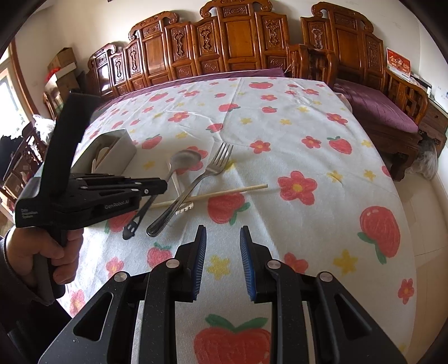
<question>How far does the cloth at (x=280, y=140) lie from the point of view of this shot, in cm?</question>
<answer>about 28.1 cm</answer>
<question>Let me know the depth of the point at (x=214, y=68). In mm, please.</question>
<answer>about 1054 mm</answer>
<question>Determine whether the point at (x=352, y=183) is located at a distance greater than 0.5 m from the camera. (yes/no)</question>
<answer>no</answer>
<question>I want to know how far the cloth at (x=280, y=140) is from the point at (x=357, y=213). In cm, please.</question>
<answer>about 17.6 cm</answer>
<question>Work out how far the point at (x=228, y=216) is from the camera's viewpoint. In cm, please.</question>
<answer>about 20.7 cm</answer>
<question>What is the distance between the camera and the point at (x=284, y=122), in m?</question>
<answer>about 0.316 m</answer>
